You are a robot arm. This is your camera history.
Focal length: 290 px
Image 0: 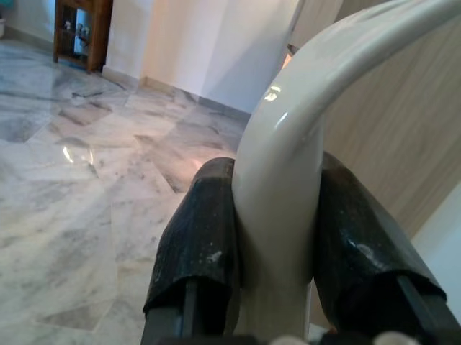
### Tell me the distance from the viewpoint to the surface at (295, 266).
Roughly 7.0 centimetres.

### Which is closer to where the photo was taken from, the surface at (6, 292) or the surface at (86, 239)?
The surface at (6, 292).

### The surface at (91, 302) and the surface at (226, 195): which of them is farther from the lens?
The surface at (91, 302).

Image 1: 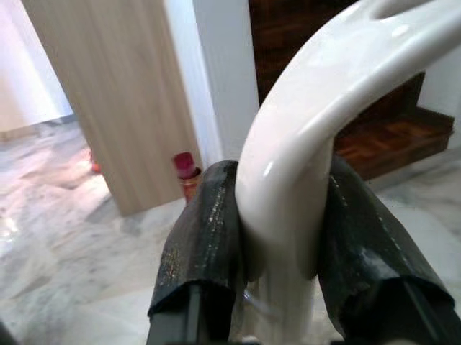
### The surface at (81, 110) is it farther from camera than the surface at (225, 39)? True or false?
True.

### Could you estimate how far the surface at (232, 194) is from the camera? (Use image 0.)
Roughly 6.9 centimetres.

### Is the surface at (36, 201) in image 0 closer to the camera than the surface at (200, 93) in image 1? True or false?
False.

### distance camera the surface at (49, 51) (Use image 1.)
Roughly 100.3 centimetres.

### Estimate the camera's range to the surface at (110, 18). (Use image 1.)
Roughly 100.7 centimetres.

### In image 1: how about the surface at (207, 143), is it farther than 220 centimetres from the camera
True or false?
False.

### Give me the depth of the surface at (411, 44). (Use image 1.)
Roughly 7.5 centimetres.

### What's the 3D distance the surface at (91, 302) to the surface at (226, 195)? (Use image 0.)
Roughly 97.5 centimetres.

